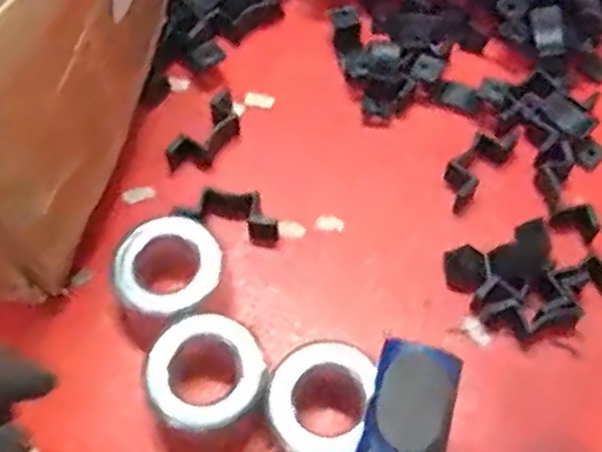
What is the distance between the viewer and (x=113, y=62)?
1.306 feet

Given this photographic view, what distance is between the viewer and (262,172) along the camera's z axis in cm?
47.6

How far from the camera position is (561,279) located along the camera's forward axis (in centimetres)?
42.0

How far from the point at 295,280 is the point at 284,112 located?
126 millimetres

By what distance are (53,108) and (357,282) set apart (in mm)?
198

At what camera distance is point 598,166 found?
1.548 feet

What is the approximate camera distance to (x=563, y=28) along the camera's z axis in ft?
1.60

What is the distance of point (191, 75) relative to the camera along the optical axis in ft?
1.69

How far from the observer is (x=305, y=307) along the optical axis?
1.419 feet

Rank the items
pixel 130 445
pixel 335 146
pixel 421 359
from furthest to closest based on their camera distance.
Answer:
pixel 335 146 → pixel 130 445 → pixel 421 359

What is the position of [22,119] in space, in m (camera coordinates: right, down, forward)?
(-0.127, -0.048, 0.335)

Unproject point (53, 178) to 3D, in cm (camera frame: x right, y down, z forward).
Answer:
(-12.6, -2.4, 37.5)

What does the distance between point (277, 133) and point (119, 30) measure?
0.13 meters

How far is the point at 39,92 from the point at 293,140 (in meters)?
0.19

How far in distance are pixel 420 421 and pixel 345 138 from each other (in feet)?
0.74

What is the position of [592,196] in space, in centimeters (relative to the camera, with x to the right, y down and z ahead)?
(18.1, -1.9, 46.0)

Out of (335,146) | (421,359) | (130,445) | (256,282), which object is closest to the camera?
(421,359)

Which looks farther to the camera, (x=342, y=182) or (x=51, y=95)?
(x=342, y=182)

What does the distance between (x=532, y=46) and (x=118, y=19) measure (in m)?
0.27

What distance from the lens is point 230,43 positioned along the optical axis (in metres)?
0.52

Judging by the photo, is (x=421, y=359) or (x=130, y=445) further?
(x=130, y=445)

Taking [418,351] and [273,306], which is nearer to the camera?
[418,351]

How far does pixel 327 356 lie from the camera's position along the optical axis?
378 millimetres
